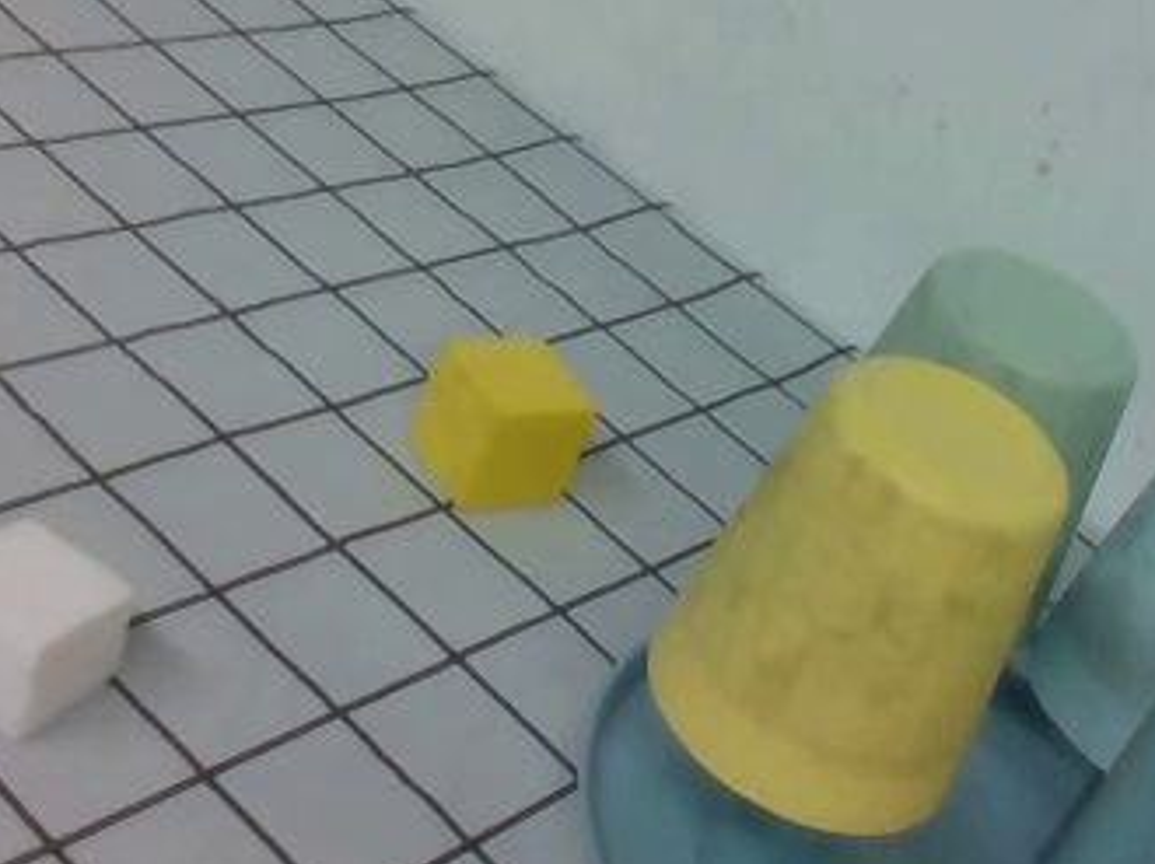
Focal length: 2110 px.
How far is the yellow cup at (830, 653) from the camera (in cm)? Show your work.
Real span ~ 8.7 cm
Edges: (756, 803), (969, 378)
Span in pixels = sqrt((969 - 756)**2 + (803 - 378)**2) = 475 px
Distance = focal length * real span / span in pixels = 2110 * 8.7 / 475 = 38.6 cm
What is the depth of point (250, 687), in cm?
45.2
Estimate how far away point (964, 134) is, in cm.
63.8
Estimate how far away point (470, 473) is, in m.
0.52
